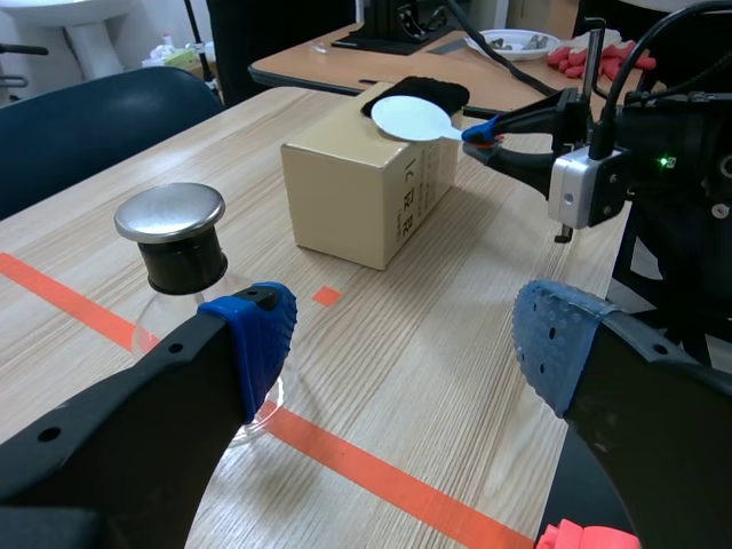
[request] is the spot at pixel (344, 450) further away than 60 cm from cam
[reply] Nope.
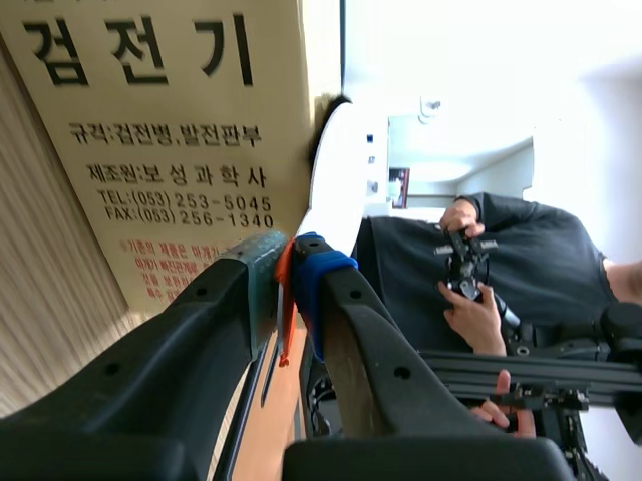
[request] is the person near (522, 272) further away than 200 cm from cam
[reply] Nope.
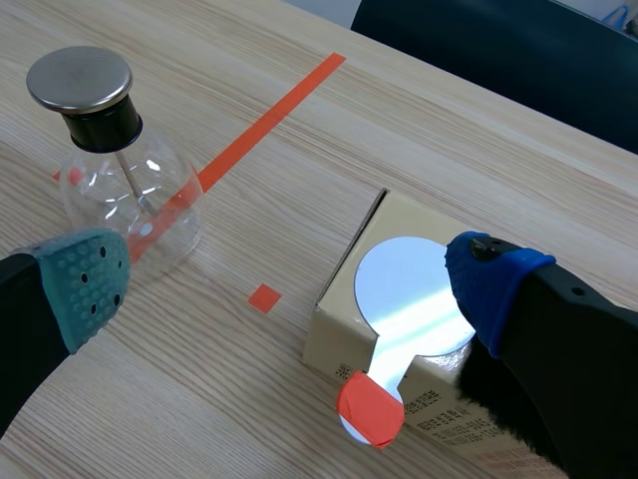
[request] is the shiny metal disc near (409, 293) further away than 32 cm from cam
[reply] Nope.
